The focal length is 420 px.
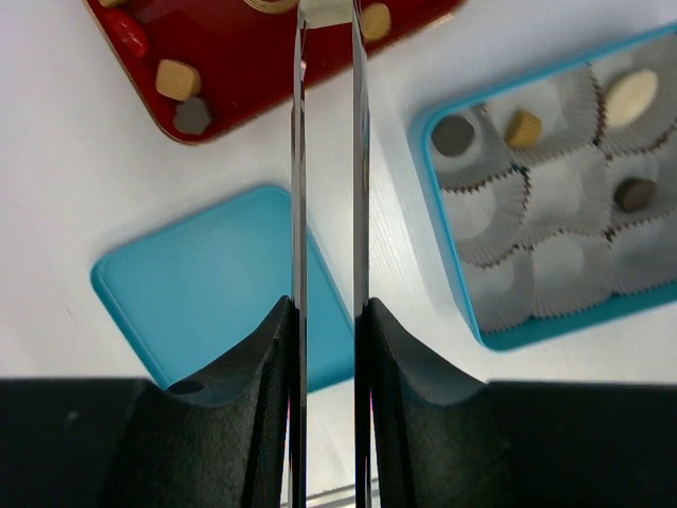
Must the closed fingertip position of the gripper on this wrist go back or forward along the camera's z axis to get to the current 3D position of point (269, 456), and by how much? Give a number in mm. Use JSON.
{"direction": "back", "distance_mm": 72}

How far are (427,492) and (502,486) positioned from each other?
29 millimetres

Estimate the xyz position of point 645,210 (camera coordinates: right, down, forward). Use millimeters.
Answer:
(231, -35, 309)

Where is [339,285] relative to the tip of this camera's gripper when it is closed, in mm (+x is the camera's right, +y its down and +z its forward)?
(3, 6, 202)

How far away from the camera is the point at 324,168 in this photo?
1.048ft

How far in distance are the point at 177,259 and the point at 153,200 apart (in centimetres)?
5.1

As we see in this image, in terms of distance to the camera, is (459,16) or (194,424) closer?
(194,424)

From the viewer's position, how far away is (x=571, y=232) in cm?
30.8

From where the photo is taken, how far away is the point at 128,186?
1.065 feet

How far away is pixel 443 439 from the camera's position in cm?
4.9

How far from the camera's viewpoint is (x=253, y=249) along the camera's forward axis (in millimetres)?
341

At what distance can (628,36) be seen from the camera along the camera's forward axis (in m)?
0.288

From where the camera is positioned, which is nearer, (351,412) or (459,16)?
(459,16)

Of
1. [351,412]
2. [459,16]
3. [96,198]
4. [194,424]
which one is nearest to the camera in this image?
[194,424]

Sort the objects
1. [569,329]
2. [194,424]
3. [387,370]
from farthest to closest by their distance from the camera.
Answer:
1. [569,329]
2. [387,370]
3. [194,424]

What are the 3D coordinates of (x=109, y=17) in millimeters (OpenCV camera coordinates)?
(-151, -157, 270)

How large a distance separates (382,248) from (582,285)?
0.165 meters

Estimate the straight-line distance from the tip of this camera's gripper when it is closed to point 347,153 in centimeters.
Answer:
19.2

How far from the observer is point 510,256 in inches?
12.24

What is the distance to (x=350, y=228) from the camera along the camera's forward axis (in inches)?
13.19

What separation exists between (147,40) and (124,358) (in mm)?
267

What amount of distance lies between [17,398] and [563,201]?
13.67 inches

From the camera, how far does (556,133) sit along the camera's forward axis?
0.992 ft

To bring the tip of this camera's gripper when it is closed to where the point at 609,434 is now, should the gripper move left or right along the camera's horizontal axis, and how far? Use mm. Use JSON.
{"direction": "right", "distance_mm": 24}

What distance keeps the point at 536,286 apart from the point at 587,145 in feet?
0.377

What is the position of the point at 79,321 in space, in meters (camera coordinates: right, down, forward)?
(-0.230, 0.057, 0.364)
